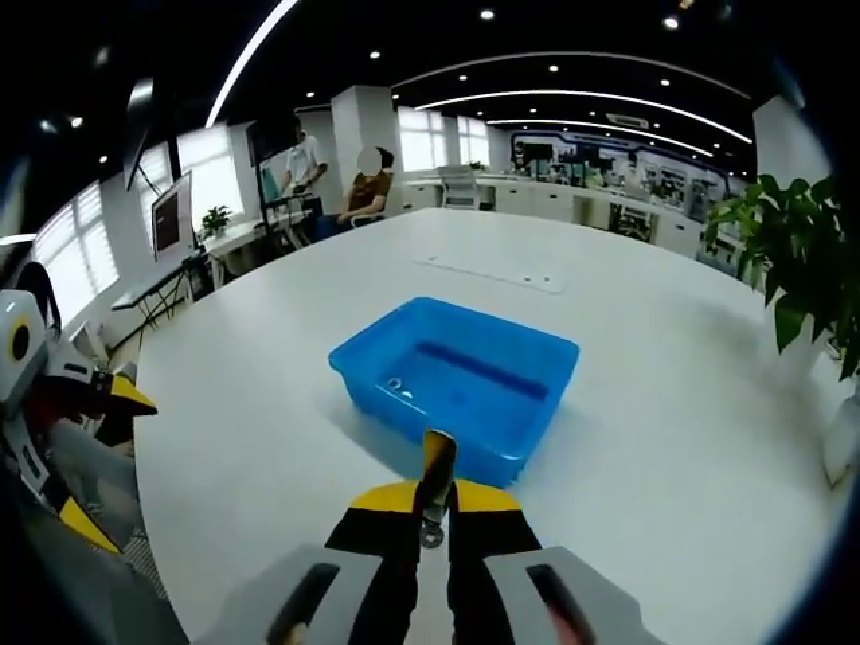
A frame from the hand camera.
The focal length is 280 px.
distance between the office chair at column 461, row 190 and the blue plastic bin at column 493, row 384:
2828 mm
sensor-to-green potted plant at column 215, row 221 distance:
2123 mm
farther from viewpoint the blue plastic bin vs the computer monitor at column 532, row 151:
The computer monitor
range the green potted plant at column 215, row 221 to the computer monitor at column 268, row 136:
1449 mm
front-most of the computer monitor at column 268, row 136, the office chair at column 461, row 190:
The computer monitor
